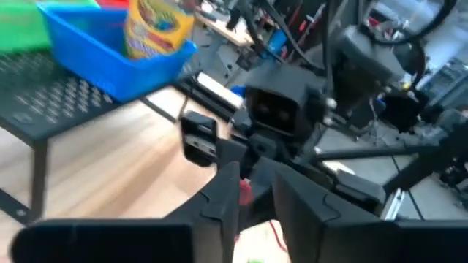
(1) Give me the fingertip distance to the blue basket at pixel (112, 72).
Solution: 205 millimetres
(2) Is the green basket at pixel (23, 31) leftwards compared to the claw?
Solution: yes
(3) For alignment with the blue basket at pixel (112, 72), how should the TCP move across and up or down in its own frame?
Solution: left by 136 millimetres, then up by 32 millimetres
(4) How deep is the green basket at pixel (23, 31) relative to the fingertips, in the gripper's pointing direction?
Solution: 160 millimetres
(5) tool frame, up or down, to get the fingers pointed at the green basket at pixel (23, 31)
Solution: up
